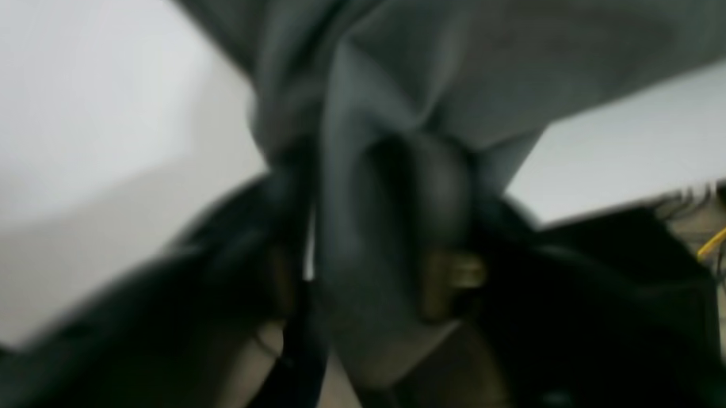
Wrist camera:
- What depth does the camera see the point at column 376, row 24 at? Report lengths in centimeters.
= 12.6
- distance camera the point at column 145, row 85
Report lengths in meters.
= 0.181
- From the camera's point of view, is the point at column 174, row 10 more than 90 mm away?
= Yes.
